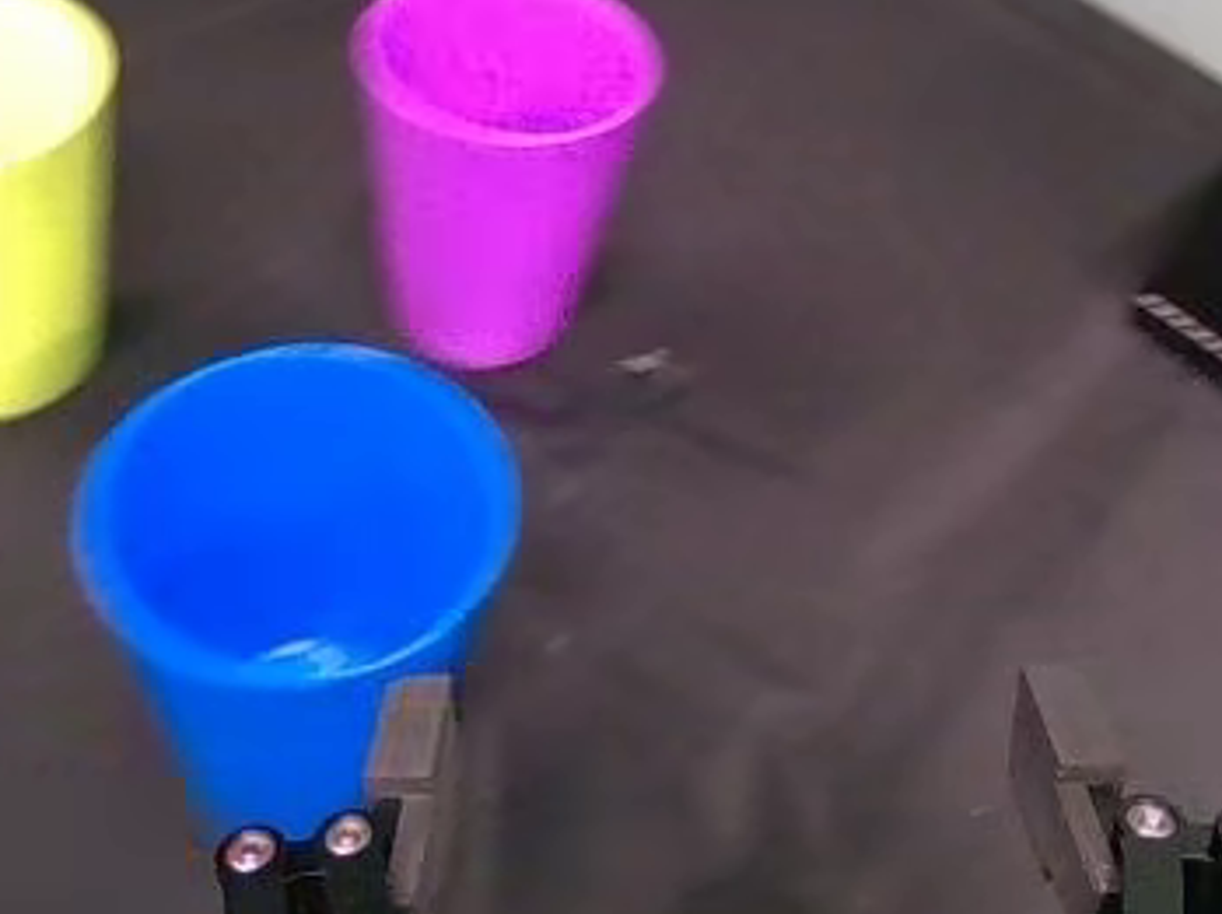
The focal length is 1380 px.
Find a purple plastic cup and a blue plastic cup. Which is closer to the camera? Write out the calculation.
Purple plastic cup: at (512, 82), depth ≈ 34.3 cm
Blue plastic cup: at (295, 527), depth ≈ 26.2 cm
Compare the depths: 26.2 < 34.3
Answer: blue plastic cup
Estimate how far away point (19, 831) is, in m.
0.25
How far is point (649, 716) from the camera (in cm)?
28.8
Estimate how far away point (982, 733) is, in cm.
30.0
